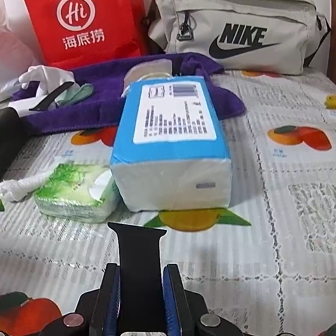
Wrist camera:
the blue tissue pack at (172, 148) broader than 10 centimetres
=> No
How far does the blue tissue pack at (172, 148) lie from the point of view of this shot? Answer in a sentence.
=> The distance from the camera to the blue tissue pack at (172, 148) is 18.1 centimetres.
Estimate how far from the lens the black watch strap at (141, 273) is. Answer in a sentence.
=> The depth at the black watch strap at (141, 273) is 11.7 centimetres.
